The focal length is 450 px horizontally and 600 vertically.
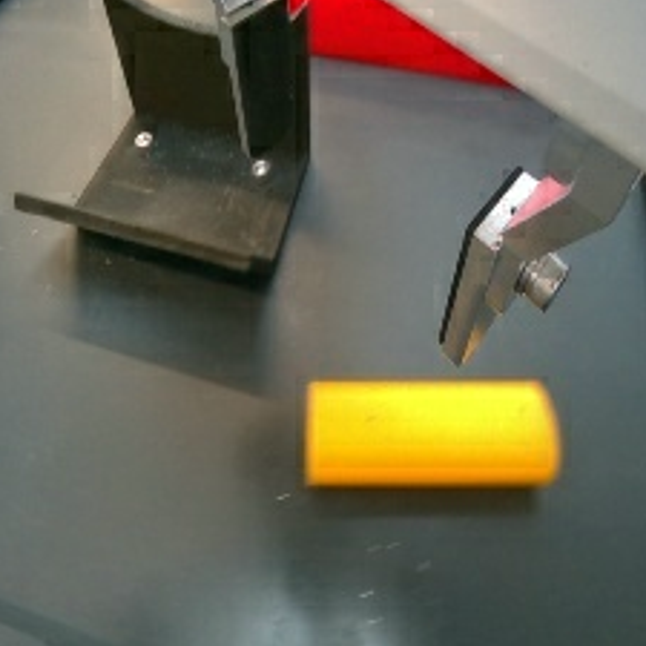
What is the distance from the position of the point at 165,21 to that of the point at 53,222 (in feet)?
0.35

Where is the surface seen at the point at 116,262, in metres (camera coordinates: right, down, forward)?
(-0.113, -0.025, 0.246)

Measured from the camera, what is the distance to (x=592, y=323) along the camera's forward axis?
0.23 m

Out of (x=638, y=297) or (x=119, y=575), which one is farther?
(x=638, y=297)

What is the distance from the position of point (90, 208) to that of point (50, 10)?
0.20 meters

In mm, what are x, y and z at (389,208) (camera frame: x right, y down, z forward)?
(40, -52, 266)

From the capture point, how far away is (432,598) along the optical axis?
173 mm

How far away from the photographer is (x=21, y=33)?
1.140ft

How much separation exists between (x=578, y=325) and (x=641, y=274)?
0.174 ft

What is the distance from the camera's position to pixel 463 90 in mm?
321

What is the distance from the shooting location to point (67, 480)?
0.19m

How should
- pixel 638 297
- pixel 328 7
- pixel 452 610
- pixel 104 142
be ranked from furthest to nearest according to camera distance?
pixel 328 7 > pixel 104 142 > pixel 638 297 > pixel 452 610

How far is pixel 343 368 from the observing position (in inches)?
8.56

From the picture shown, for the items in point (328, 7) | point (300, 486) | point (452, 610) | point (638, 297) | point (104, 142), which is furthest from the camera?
point (328, 7)

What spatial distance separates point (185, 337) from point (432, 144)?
0.18 m

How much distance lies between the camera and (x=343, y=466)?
0.579ft

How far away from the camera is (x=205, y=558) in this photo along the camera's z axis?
0.18 m

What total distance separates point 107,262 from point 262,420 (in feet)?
0.38

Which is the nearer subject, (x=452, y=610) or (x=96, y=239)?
(x=452, y=610)

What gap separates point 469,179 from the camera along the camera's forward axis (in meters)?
0.28

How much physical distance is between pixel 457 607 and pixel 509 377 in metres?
0.09

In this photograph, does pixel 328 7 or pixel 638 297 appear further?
pixel 328 7

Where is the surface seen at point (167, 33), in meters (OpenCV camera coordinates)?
(-0.088, -0.124, 0.252)
